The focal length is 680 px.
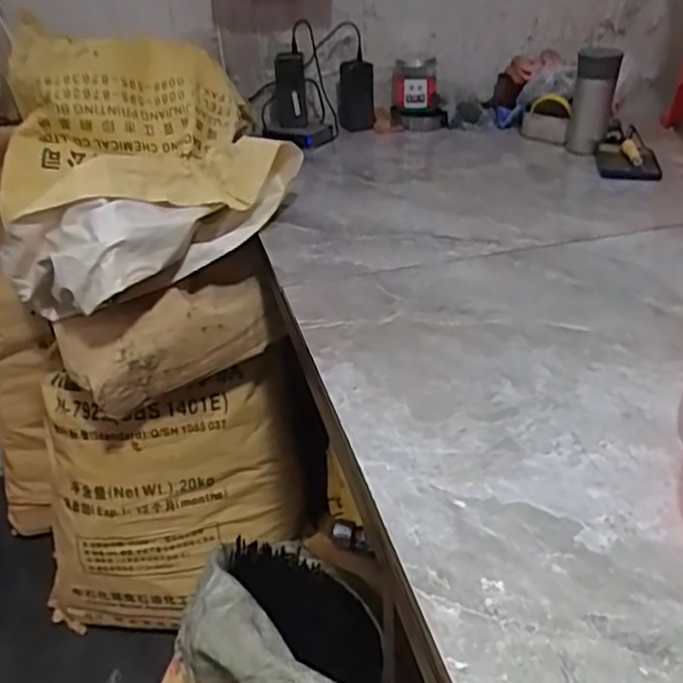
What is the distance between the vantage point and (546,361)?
709 millimetres

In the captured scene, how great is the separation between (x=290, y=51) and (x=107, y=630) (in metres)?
1.212

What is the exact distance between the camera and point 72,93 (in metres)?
1.339

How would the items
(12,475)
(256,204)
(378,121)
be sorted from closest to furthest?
(256,204), (378,121), (12,475)

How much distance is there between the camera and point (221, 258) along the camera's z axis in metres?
1.033

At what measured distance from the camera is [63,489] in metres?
1.256

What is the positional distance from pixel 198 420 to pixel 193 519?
19.6cm

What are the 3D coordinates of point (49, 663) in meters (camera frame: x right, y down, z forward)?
(-0.587, 0.647, 1.369)

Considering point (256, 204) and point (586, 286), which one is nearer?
point (586, 286)

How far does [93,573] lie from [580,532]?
105.8 centimetres

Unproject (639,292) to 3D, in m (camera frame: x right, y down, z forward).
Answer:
(0.361, -0.060, 0.826)

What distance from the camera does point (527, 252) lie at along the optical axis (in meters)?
0.922

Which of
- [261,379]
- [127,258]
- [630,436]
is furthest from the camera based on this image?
[261,379]

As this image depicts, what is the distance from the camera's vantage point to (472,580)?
473mm

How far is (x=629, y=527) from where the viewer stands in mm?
507

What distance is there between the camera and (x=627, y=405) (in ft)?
2.076

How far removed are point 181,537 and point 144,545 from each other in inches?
2.72

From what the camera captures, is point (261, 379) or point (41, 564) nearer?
point (261, 379)

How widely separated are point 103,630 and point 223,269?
0.837 meters

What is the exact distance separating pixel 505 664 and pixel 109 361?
78.2 centimetres

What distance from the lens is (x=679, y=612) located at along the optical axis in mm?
444

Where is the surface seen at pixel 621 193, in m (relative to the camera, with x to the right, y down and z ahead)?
(0.458, -0.243, 1.116)

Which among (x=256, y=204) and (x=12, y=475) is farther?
(x=12, y=475)
